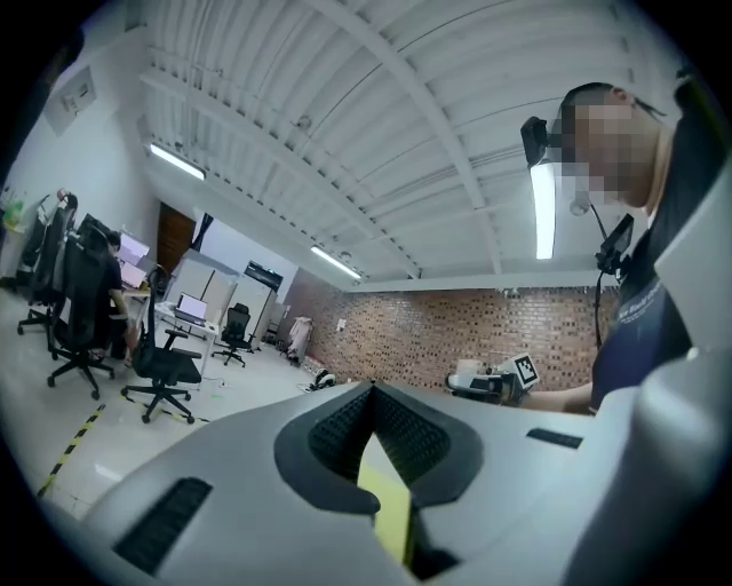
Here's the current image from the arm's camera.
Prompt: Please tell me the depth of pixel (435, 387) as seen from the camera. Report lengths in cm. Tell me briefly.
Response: Measured from the camera, pixel (435, 387) is 225.0 centimeters away.

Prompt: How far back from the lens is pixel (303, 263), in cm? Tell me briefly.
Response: Looking through the camera, pixel (303, 263) is about 395.7 centimeters away.

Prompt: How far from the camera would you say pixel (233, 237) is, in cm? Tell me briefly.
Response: The estimated depth of pixel (233, 237) from the camera is 560.2 centimeters.

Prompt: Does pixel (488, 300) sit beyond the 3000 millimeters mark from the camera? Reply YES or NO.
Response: NO.

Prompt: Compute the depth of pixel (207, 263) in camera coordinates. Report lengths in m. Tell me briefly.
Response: The estimated depth of pixel (207, 263) from the camera is 3.175 meters.

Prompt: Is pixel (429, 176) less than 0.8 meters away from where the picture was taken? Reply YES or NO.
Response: NO.

